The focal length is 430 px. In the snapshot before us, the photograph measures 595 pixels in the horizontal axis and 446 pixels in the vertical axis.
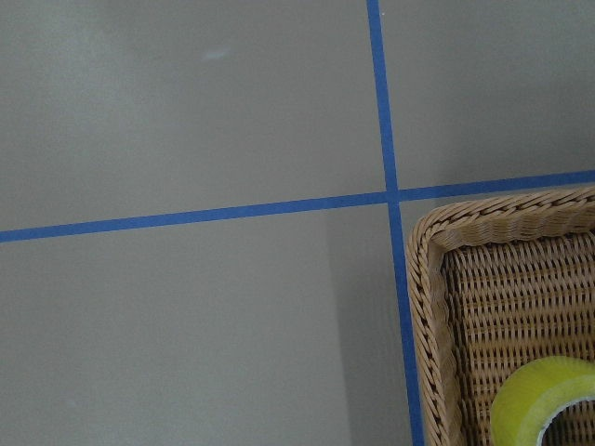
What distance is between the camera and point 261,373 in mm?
384

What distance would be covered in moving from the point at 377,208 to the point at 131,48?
0.888ft

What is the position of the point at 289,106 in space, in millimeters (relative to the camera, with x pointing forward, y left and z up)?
(387, 7, 106)

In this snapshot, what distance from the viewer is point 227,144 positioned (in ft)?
1.284

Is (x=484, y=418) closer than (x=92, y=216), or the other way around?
(x=484, y=418)

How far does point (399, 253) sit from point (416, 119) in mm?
118

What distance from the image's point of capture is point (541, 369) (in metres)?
0.332

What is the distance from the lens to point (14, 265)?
1.328 feet

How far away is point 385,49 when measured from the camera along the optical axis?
0.382 metres

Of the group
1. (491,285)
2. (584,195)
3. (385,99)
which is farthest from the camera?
(385,99)

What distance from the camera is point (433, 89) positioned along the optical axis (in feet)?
1.239

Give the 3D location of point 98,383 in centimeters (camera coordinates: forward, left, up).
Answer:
(39.5, 18.3, -14.6)

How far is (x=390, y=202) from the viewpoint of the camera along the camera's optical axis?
14.91 inches

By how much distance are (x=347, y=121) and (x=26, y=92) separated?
0.304 meters

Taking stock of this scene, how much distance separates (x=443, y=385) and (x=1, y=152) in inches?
17.34

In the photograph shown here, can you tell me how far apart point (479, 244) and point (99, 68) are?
37.6 cm

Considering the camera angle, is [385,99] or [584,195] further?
[385,99]

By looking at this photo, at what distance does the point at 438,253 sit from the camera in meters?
0.345

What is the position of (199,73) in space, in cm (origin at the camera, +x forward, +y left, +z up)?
(39.5, 9.0, 13.8)

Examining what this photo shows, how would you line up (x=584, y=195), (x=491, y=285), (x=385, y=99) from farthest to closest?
(x=385, y=99)
(x=491, y=285)
(x=584, y=195)

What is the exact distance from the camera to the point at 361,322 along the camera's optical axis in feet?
1.240

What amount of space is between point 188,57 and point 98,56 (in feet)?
0.284
